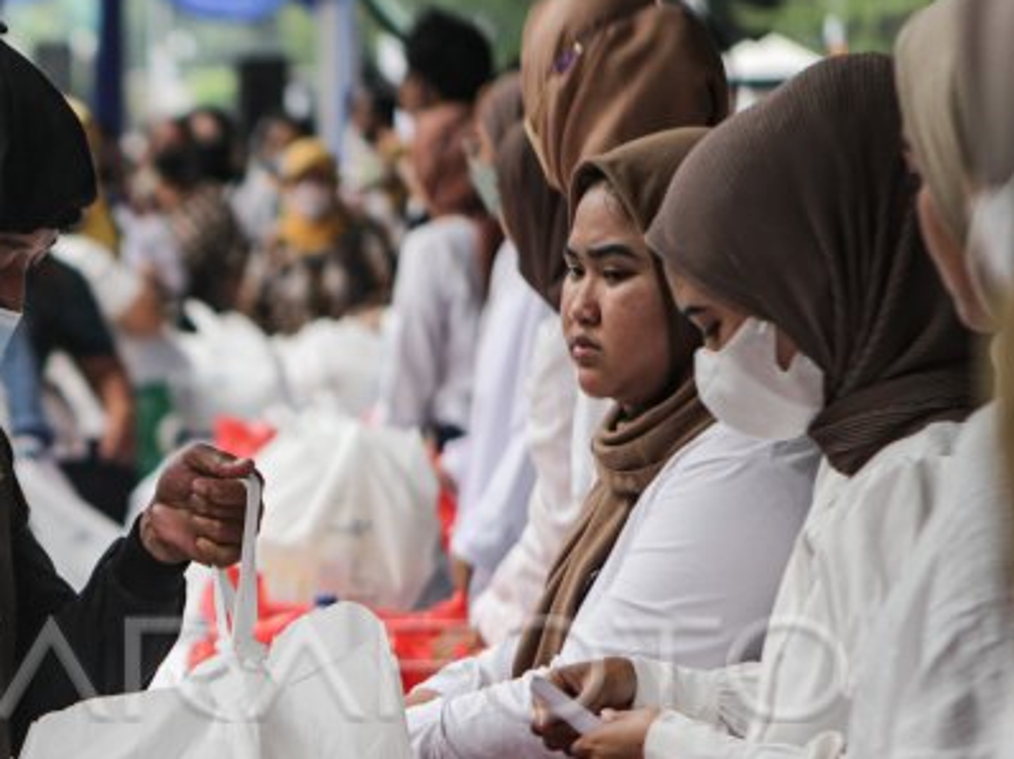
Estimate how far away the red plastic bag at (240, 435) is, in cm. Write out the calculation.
Opposite edges: (212, 426), (275, 436)
Physical span ≈ 14.7 cm
Span in the image = √((275 − 212)² + (436 − 426)²) = 64 px
Focal length ≈ 2460 px
Depth = focal length × physical span / span in the image = 2460 × 14.7 / 64 = 565.0 cm
